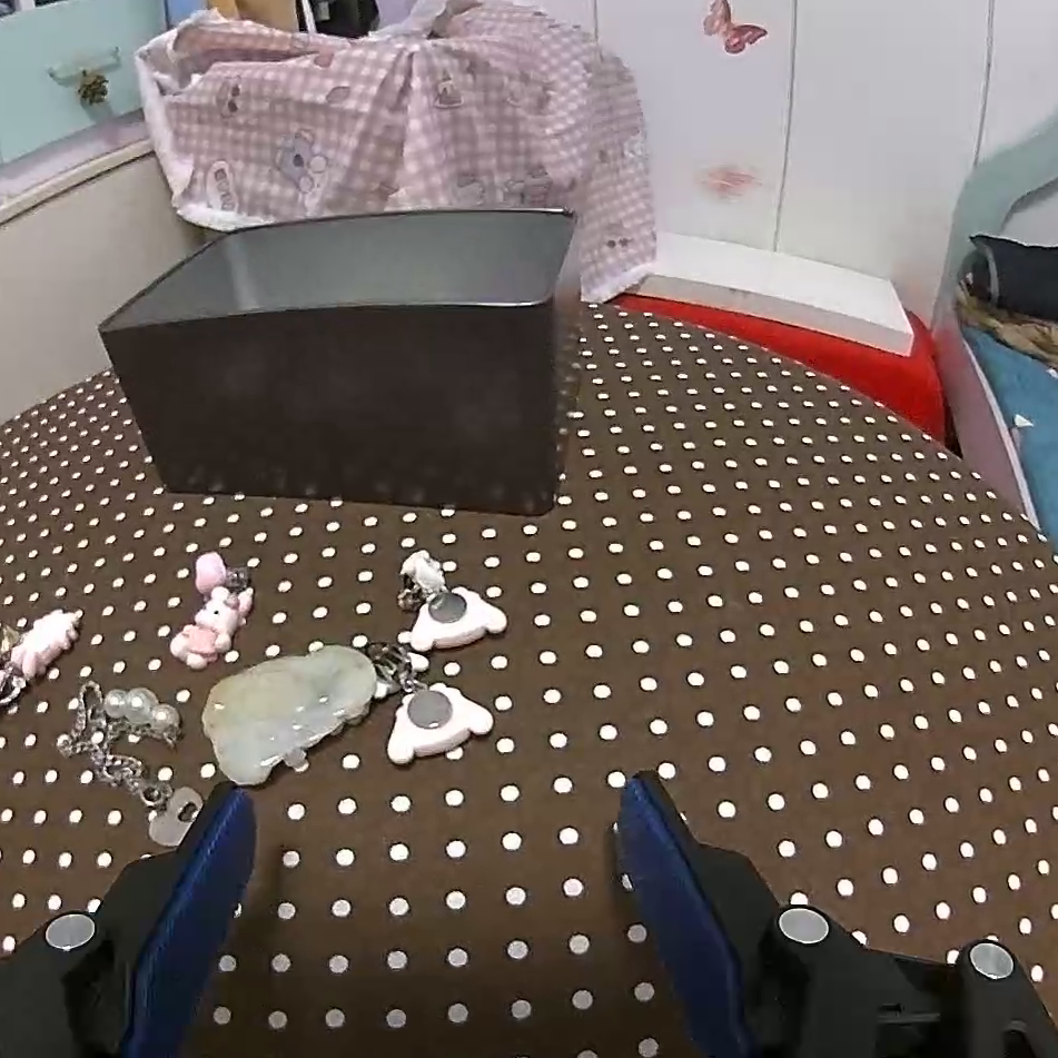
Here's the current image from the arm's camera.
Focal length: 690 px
Prompt: For a product photo, which of the box near x=354, y=385 or the jade pendant would need the bigger light tent?
Response: the box

Prompt: Would the claim that the box near x=354, y=385 is larger than the jade pendant be incorrect for the real objects?
Response: no

